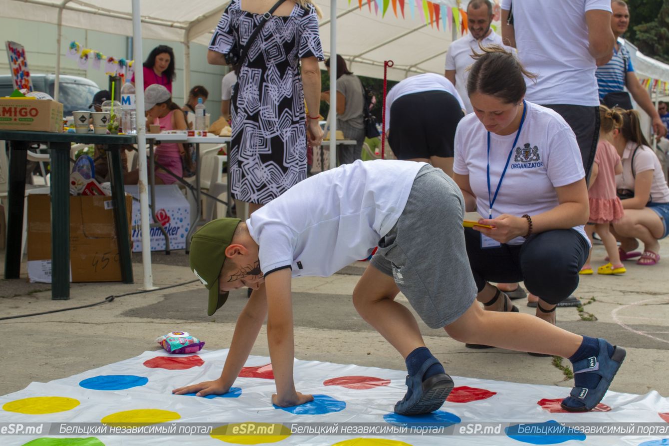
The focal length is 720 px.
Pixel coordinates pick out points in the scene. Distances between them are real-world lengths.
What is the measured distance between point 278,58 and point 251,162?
1.93ft

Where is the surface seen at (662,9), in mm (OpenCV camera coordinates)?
(13449, -8738, 29340)

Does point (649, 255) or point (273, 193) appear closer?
point (273, 193)

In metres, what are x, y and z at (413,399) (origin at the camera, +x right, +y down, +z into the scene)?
(0.23, 0.51, 2.07)

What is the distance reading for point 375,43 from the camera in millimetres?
10788

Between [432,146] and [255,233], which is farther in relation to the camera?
[432,146]

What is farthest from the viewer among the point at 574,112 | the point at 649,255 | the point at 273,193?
the point at 649,255

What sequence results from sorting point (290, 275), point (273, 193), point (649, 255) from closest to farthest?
point (290, 275) → point (273, 193) → point (649, 255)

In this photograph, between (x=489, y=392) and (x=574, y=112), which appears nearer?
(x=489, y=392)

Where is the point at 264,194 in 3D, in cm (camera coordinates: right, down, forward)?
(-39, -16, 398)

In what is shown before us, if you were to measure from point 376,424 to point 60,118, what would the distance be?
2679 mm

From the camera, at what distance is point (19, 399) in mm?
2249

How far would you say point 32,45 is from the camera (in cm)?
1983

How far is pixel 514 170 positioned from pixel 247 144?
177 cm

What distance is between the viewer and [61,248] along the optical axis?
3.73m

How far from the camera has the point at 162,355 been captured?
2.81m

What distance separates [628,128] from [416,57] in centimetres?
673

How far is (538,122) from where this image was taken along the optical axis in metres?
2.62

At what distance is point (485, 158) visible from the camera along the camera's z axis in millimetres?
2773

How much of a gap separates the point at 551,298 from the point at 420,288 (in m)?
0.77

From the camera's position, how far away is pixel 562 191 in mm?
2585

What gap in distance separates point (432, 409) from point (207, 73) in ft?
83.5

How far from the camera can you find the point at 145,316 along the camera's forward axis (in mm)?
3502
